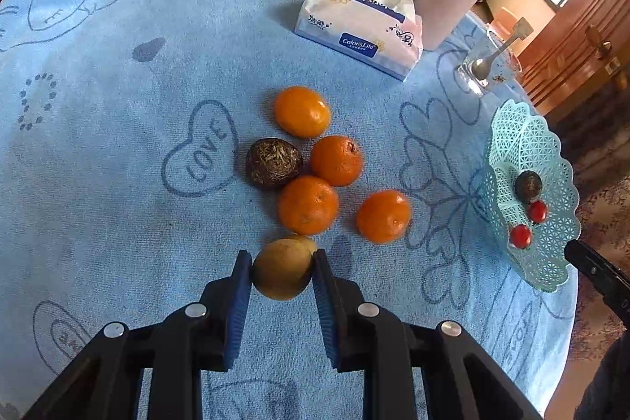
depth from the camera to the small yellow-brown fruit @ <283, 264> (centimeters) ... 11.0
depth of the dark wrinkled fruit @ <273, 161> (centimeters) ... 18.6
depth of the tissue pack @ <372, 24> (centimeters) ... 22.0
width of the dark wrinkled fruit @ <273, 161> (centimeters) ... 4.0
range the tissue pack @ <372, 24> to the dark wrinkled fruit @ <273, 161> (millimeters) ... 170
